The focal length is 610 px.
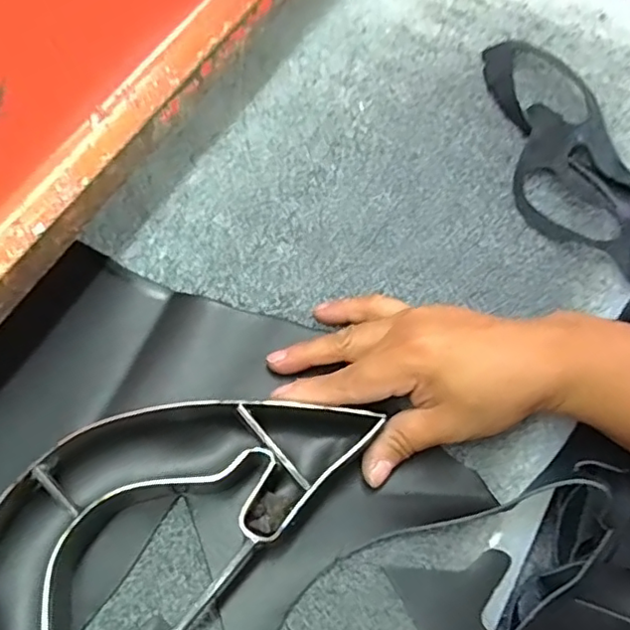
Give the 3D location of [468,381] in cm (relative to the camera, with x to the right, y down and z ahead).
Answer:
(7.7, 3.4, 29.7)

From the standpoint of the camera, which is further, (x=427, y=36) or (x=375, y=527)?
(x=427, y=36)

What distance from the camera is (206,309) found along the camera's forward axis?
378 millimetres

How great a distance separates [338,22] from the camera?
0.498m

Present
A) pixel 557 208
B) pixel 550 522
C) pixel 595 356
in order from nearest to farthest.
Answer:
pixel 595 356, pixel 550 522, pixel 557 208

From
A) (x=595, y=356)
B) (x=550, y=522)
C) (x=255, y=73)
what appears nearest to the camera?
(x=595, y=356)

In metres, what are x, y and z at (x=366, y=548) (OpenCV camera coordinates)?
(0.028, 0.126, 0.314)

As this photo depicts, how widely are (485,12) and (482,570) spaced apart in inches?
17.04

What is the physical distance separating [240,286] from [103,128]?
0.376 ft

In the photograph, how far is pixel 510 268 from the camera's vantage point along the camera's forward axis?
1.309 ft

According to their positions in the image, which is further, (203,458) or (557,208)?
(557,208)

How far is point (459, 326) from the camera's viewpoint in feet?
1.007

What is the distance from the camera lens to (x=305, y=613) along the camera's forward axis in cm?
29.9

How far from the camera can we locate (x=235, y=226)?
40.9cm

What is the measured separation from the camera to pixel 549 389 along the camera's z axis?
304 millimetres

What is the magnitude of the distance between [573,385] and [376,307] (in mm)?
120

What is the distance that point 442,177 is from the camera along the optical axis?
0.432 meters

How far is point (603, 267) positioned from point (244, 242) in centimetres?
23.7

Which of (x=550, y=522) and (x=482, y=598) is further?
(x=550, y=522)

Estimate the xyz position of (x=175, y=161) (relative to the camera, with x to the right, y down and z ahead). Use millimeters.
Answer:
(-94, -103, 432)

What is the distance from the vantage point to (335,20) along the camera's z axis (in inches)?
19.67

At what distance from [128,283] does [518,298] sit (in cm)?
24.6

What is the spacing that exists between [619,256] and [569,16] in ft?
0.749
